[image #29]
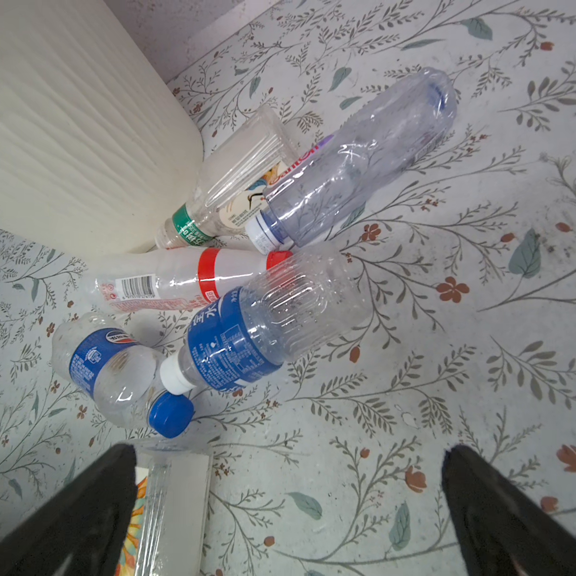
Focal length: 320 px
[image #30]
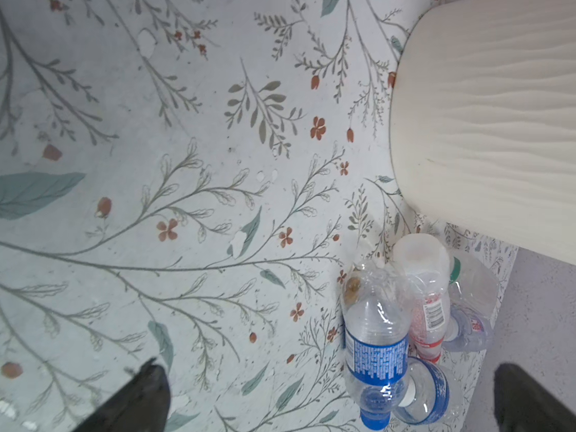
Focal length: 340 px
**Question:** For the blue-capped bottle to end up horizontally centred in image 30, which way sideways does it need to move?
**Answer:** left

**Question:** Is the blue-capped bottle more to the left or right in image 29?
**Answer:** left

